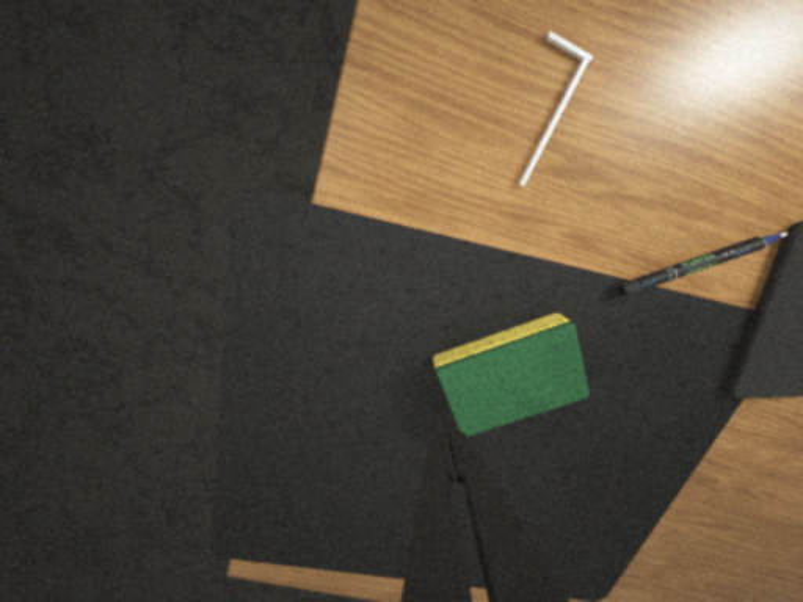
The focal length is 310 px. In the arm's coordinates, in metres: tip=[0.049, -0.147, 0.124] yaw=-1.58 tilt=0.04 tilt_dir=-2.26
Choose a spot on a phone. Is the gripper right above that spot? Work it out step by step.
Phone: at (775, 330)
Spot straight below the gripper: (416, 303)
Gap right in the picture ~ 0.298 m
Gap up in the picture ~ -0.025 m
Picture right, in the arm's axes = (cos(yaw), sin(yaw)) = (cos(-1.58), sin(-1.58)) = (-0.009, -1.000)
Picture up, in the arm's axes = (-sin(yaw), cos(yaw)) = (1.000, -0.009)
Move = gap right * picture right + gap up * picture up = 0.298 * (-0.009, -1.000) + (-0.025) * (1.000, -0.009) = (-0.028, -0.298) m
Goal = tip + move = (0.049, -0.147) + (-0.028, -0.298) = (0.021, -0.445) m
Distance to move = sqrt((-0.028)**2 + (-0.298)**2) = 0.299 m
Lined up (within 0.02 m)? 0.299 >= 0.02, so no
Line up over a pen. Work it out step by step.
Pen: at (697, 264)
Spot straight below the gripper: (416, 303)
Gap right in the picture ~ 0.212 m
Gap up in the picture ~ 0.032 m
Picture right, in the arm's axes = (cos(yaw), sin(yaw)) = (cos(-1.58), sin(-1.58)) = (-0.009, -1.000)
Picture up, in the arm's axes = (-sin(yaw), cos(yaw)) = (1.000, -0.009)
Move = gap right * picture right + gap up * picture up = 0.212 * (-0.009, -1.000) + 0.032 * (1.000, -0.009) = (0.030, -0.212) m
Goal = tip + move = (0.049, -0.147) + (0.030, -0.212) = (0.079, -0.359) m
Distance to move = sqrt(0.030**2 + (-0.212)**2) = 0.214 m
Lined up before moving (within 0.02 m)? 0.214 >= 0.02, so no
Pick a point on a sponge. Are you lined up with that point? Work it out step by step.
Sponge: at (513, 373)
Spot straight below the gripper: (416, 303)
Gap right in the picture ~ 0.075 m
Gap up in the picture ~ -0.051 m
Picture right, in the arm's axes = (cos(yaw), sin(yaw)) = (cos(-1.58), sin(-1.58)) = (-0.009, -1.000)
Picture up, in the arm's axes = (-sin(yaw), cos(yaw)) = (1.000, -0.009)
Move = gap right * picture right + gap up * picture up = 0.075 * (-0.009, -1.000) + (-0.051) * (1.000, -0.009) = (-0.052, -0.075) m
Goal = tip + move = (0.049, -0.147) + (-0.052, -0.075) = (-0.003, -0.222) m
Distance to move = sqrt((-0.052)**2 + (-0.075)**2) = 0.091 m
Lined up (within 0.02 m)? 0.091 >= 0.02, so no
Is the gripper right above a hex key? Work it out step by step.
Hex key: at (563, 101)
Spot straight below the gripper: (416, 303)
Gap right in the picture ~ 0.095 m
Gap up in the picture ~ 0.140 m
Picture right, in the arm's axes = (cos(yaw), sin(yaw)) = (cos(-1.58), sin(-1.58)) = (-0.009, -1.000)
Picture up, in the arm's axes = (-sin(yaw), cos(yaw)) = (1.000, -0.009)
Move = gap right * picture right + gap up * picture up = 0.095 * (-0.009, -1.000) + 0.140 * (1.000, -0.009) = (0.139, -0.096) m
Goal = tip + move = (0.049, -0.147) + (0.139, -0.096) = (0.188, -0.243) m
Distance to move = sqrt(0.139**2 + (-0.096)**2) = 0.169 m
Lined up (within 0.02 m)? 0.169 >= 0.02, so no
